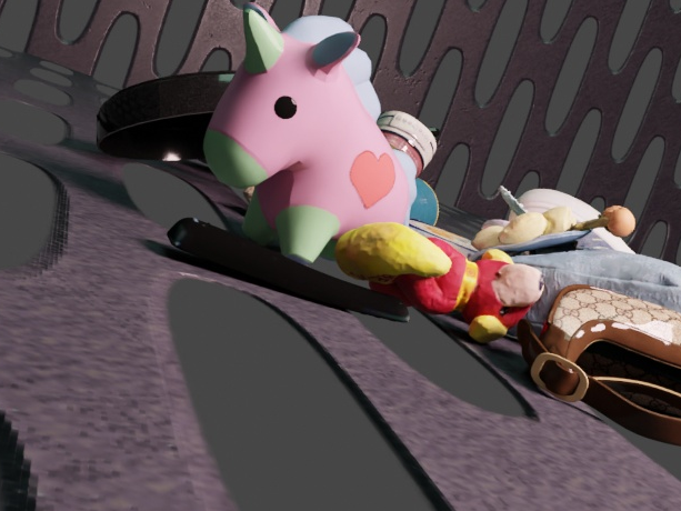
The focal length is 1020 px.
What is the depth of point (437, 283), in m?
0.647
